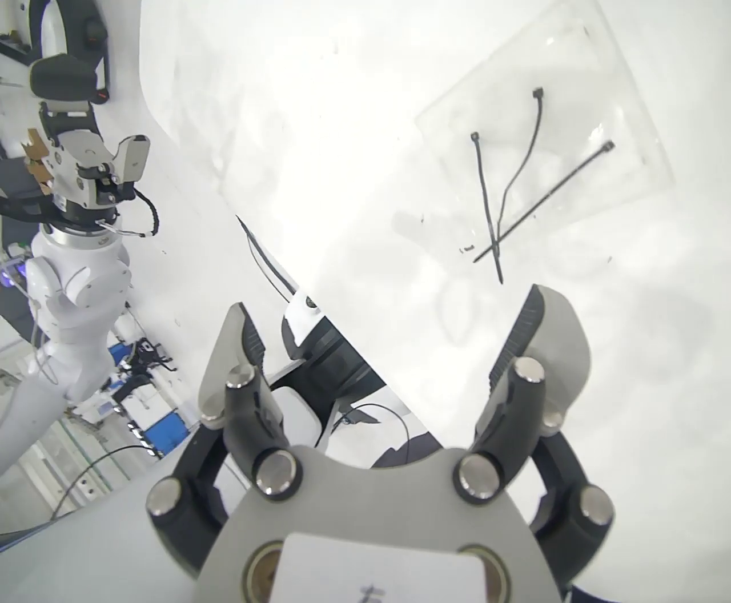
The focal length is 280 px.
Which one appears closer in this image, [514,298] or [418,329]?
[514,298]

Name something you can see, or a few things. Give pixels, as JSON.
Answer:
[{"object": "clear plastic sheet", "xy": [628, 114]}]

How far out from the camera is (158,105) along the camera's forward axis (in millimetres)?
354

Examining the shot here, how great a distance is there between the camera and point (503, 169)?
17.6 cm

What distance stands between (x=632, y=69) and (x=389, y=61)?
0.140 meters

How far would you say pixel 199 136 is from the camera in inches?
13.10

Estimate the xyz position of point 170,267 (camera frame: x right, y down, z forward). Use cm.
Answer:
(-186.2, -21.3, 239.7)

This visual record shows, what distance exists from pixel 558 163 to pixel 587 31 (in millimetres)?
65

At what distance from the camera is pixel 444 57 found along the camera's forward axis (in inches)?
6.49

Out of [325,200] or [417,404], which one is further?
[417,404]

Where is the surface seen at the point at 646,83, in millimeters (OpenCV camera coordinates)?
(134, -103, 122)

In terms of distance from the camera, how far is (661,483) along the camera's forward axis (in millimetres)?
207

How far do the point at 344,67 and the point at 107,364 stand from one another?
0.693 m

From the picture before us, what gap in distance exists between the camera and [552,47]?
0.136m

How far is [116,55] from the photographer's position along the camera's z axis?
175.0cm

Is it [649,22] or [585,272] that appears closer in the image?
[649,22]

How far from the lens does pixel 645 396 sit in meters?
0.188

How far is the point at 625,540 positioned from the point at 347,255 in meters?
0.412
